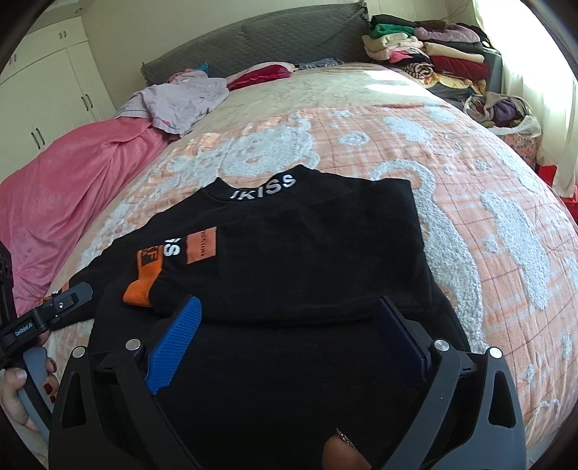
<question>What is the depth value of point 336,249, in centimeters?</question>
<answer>22 cm</answer>
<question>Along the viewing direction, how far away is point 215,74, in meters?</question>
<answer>1.53 m</answer>
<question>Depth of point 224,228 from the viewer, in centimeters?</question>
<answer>27 cm</answer>
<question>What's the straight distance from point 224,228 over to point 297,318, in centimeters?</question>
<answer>15 cm</answer>
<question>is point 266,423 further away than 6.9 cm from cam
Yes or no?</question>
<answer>yes</answer>
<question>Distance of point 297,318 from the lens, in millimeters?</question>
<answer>173 mm</answer>
